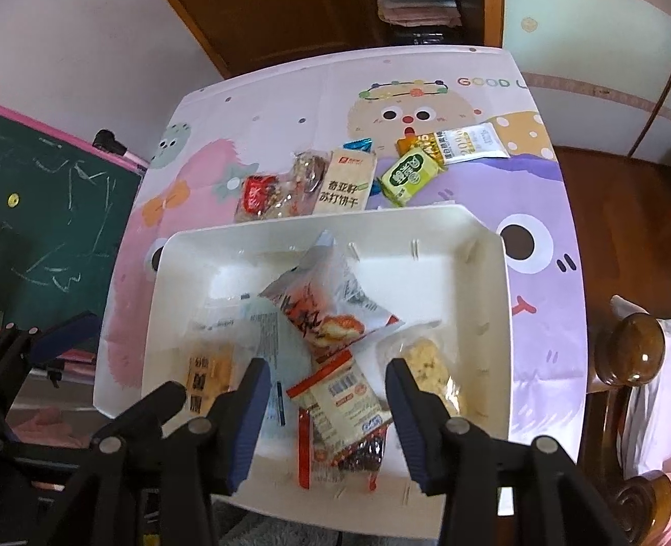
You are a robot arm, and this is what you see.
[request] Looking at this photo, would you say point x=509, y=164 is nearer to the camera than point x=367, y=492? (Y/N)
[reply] N.
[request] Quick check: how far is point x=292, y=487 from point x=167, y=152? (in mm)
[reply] 559 mm.
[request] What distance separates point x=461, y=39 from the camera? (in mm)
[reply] 802 mm.
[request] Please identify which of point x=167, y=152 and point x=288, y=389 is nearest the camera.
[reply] Point x=288, y=389.
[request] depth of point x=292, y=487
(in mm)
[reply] 231 mm.
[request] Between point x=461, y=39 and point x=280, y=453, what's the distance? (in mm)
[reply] 1235 mm.
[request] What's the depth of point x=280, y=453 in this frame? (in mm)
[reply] 264 mm.
